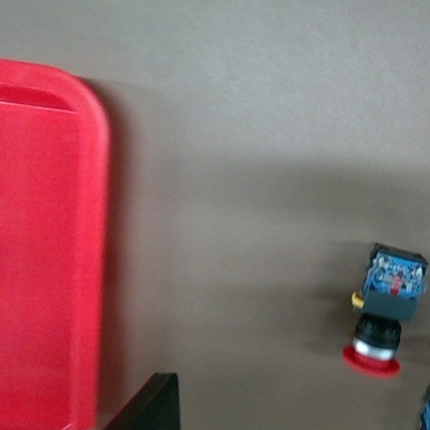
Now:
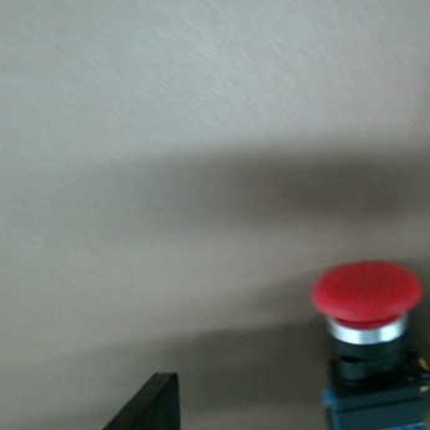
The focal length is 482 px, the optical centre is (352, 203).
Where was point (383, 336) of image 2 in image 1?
out of view
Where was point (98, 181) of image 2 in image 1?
[338, 260]
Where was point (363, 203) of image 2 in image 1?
out of view
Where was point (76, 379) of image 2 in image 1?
[291, 360]
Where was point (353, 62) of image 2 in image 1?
out of view
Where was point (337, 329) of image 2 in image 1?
out of view
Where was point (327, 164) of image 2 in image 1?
out of view
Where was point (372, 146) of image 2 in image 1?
out of view
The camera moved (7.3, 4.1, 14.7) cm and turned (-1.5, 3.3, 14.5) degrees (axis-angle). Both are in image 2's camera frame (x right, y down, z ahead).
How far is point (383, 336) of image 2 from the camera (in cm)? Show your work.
Same point in image 1: out of view, so can't triangulate
Estimated depth ~ 16.4 cm
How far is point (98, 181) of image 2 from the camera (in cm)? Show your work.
Same point in image 1: (338, 260)
Lens distortion: small
Corrected for the turn = (338, 260) rotated by (1.5, -3.3, -14.5) degrees = (324, 253)
Parallax in x = 324 - 98 = 226 px
Pixels from centre = 324 - 352 = -28 px
Depth = (focal length * move right - pixels from centre * move ahead) / parallax = (482 * 7.3 - (-28) * 14.7) / 226 = (3518.6 - (-411.6)) / 226 = 3930.2 / 226 = 17.4 cm
